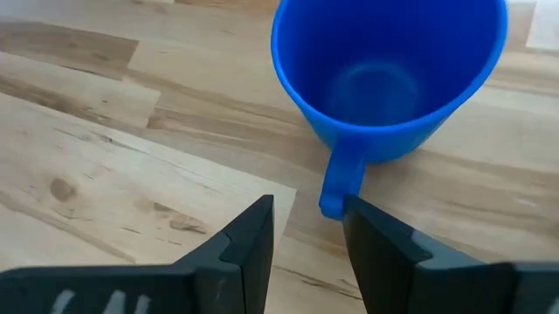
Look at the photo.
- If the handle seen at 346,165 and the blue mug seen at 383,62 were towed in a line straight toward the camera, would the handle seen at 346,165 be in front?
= yes
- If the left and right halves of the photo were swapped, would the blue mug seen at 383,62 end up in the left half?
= yes
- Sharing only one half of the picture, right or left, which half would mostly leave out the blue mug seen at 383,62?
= left
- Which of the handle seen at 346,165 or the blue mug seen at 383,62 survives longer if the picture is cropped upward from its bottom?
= the blue mug
